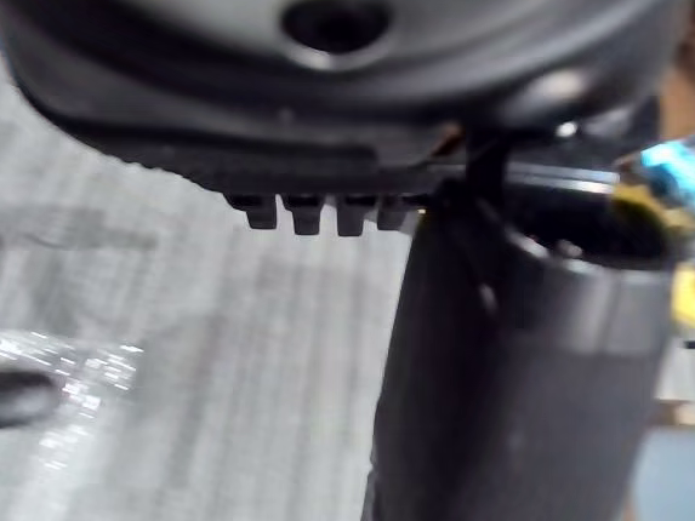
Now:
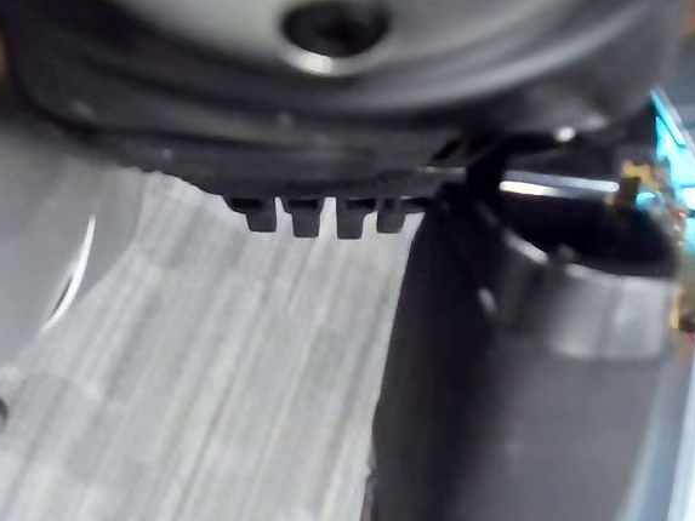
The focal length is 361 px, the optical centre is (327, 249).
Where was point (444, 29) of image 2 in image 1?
moved
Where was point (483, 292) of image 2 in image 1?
on the gripper
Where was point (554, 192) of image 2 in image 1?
moved
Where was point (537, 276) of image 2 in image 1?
on the gripper
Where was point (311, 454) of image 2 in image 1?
out of view
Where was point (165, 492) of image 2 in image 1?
out of view
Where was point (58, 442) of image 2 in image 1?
out of view
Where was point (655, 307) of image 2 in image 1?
moved
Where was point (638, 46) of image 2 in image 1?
on the gripper
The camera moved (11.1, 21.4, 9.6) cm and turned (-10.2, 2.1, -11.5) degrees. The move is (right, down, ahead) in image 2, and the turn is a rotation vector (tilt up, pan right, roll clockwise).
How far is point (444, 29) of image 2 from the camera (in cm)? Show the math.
Match in image 1: it moved, so can't triangulate
Depth ≈ 4.1 cm
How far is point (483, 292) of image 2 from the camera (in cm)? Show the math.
Match in image 1: it moves with the camera, so can't triangulate
Depth ≈ 4.8 cm
